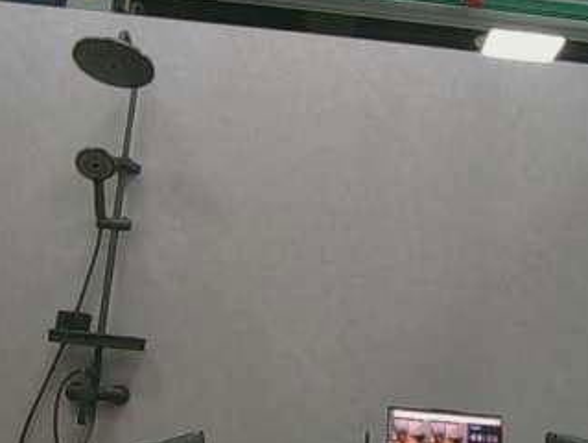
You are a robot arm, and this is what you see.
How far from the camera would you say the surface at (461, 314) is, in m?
About 2.25 m from the camera.

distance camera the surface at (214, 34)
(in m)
It's roughly 2.38 m from the lens.

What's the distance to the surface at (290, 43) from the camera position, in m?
Around 2.37 m.

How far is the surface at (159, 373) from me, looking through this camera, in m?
The surface at (159, 373) sits about 2.24 m away.

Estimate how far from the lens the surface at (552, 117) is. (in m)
About 2.36 m.

